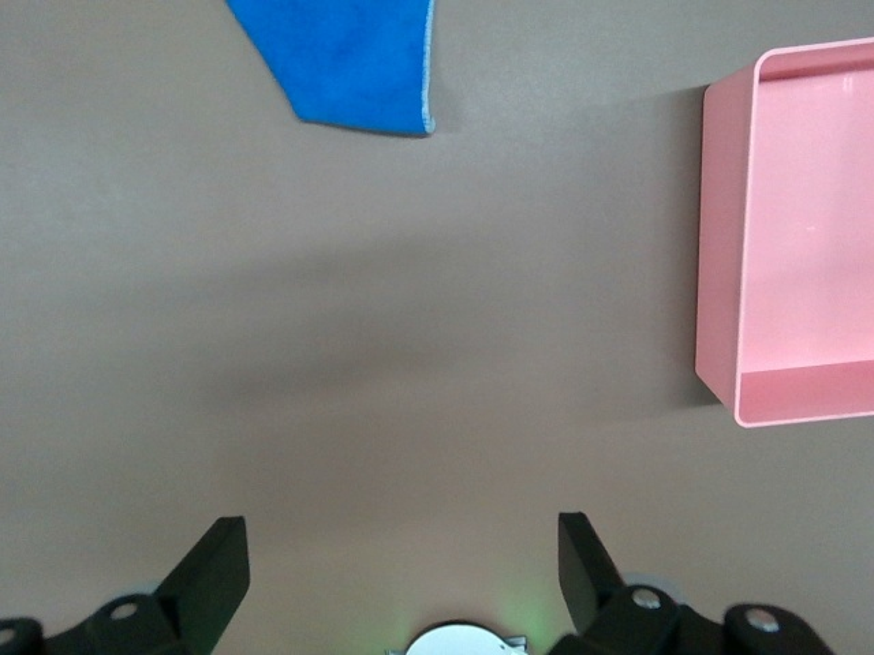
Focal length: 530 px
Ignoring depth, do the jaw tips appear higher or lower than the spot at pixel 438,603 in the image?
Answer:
higher
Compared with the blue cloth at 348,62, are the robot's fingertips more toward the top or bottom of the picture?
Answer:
bottom
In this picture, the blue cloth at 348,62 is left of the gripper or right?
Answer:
left
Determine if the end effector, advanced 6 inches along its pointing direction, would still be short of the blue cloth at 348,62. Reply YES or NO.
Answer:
YES
